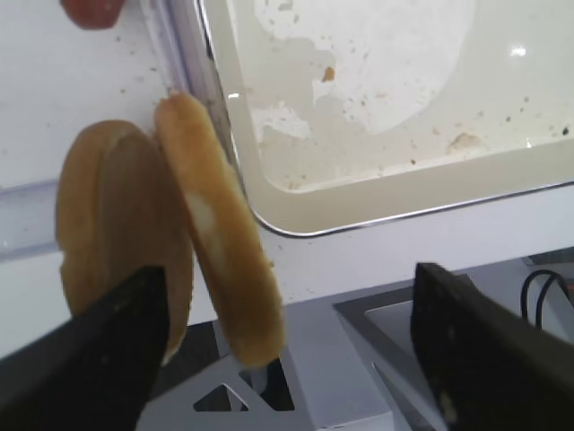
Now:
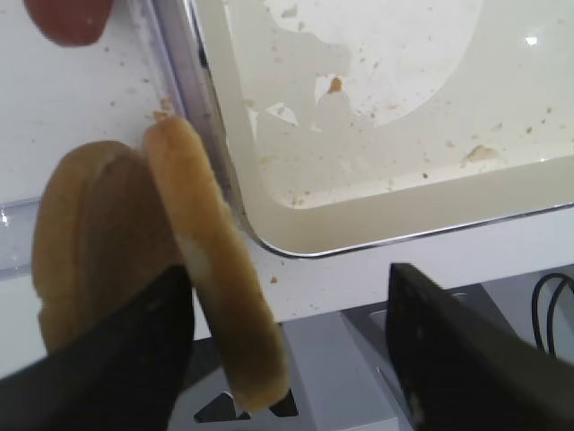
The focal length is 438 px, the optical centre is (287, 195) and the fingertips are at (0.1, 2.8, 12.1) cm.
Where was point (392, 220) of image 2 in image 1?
[381, 202]
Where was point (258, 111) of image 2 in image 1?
[257, 98]
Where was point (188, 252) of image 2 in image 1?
[195, 207]
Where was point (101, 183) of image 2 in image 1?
[115, 155]
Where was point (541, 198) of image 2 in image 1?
[521, 181]
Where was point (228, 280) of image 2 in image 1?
[231, 231]
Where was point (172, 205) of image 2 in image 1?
[181, 165]
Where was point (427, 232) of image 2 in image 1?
[412, 213]
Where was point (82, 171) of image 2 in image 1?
[99, 141]
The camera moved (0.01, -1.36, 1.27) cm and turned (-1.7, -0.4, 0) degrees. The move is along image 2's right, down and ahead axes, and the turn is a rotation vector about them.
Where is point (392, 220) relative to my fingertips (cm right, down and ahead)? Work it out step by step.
In image 1: (381, 202)
Lens distortion: small
Without the rotation = (381, 202) rotated by (1.7, 0.4, 0) degrees = (384, 189)
Parallax in y = 189 - 220 = -31 px
Pixels from centre = 189 - 195 = -6 px
Depth = (focal length * move down - pixels from centre * move ahead) / parallax = (438 * (-1.36) - (-6) * 1.27) / (-31) = (-595.68 - (-7.62)) / (-31) = -588.06 / (-31) = 19.0 cm
Right of the camera = (x - centre x) * depth / focal length = (392 - 287) * 19.0 / 438 = 4.6 cm
Down from the camera = (y - centre y) * depth / focal length = (220 - 195) * 19.0 / 438 = 1.1 cm
From the fingertips = (right, down, depth) - fingertips = (4.6, 1.1, 19.0) - (0.1, 2.8, 12.1) = (4.5, -1.7, 6.9) cm
If I closed now, would that point be between the fingertips? no
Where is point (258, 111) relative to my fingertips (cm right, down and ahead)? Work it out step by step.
In image 1: (257, 98)
Lens distortion: small
Without the rotation = (257, 98) rotated by (1.7, 0.4, 0) degrees = (260, 84)
Parallax in y = 84 - 111 = -27 px
Pixels from centre = 84 - 195 = -111 px
Depth = (focal length * move down - pixels from centre * move ahead) / parallax = (438 * (-1.36) - (-111) * 1.27) / (-27) = (-595.68 - (-140.97)) / (-27) = -454.71 / (-27) = 16.8 cm
Right of the camera = (x - centre x) * depth / focal length = (258 - 287) * 16.8 / 438 = -1.1 cm
Down from the camera = (y - centre y) * depth / focal length = (111 - 195) * 16.8 / 438 = -3.2 cm
From the fingertips = (right, down, depth) - fingertips = (-1.1, -3.2, 16.8) - (0.1, 2.8, 12.1) = (-1.2, -6.0, 4.7) cm
If I closed now, would that point be between the fingertips? no
